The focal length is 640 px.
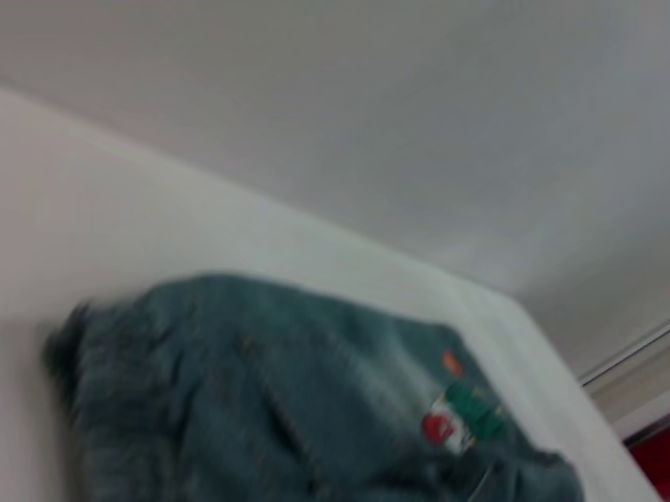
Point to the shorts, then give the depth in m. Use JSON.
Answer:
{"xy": [314, 408], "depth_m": 0.407}

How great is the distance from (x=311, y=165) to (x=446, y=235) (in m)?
0.250

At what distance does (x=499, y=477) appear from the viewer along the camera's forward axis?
0.414 metres

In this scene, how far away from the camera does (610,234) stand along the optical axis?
939mm

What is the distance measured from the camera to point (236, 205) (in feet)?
1.764

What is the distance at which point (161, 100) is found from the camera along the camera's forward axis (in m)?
0.456

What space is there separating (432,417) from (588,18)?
37.6 centimetres

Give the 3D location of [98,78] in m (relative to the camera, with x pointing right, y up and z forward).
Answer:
(-0.152, 0.116, 0.426)

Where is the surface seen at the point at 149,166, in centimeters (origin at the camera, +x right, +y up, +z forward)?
(-13.5, 6.6, 48.1)

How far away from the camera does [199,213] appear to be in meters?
0.487

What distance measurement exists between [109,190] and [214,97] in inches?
4.12

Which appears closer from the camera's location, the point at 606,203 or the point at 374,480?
the point at 374,480

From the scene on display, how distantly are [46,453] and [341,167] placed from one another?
1.236ft

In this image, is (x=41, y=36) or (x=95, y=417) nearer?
(x=95, y=417)

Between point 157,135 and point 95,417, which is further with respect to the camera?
point 157,135

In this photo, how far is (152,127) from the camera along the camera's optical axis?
472mm

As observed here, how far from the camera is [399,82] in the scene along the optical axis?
1.737 feet

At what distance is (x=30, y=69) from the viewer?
1.326 feet
